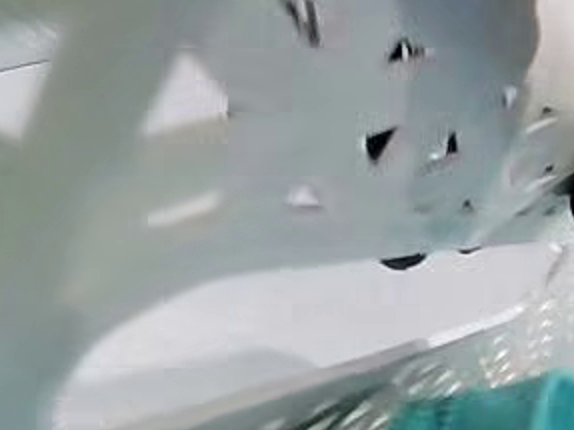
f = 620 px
### So how far away from us is the point at <85, 405> in this picture? Measure in cm.
7.7 cm

### Tell me how far into the scene the point at <295, 155> sits, measured from the camera. Measure in cm.
6.7 cm

### Of the point at <449, 403> and the point at <427, 177>, is the latter farther from the camera?
no

### How much distance lies between the point at <463, 151> and the point at <295, 155>, point to point? Measure in cm.
2.6 cm

### Is the point at <451, 73> less than 10 cm out from the lens?
yes

### Estimate the distance from the camera to the point at <463, 151>. Measure in cm.
8.0 cm

### Compute the depth of the point at <251, 229> in camera coordinates. Measure in cm.
7.1 cm

### What's the straight distance from the point at <251, 229> over to the point at <451, 73>? Measure in cm.
2.9 cm

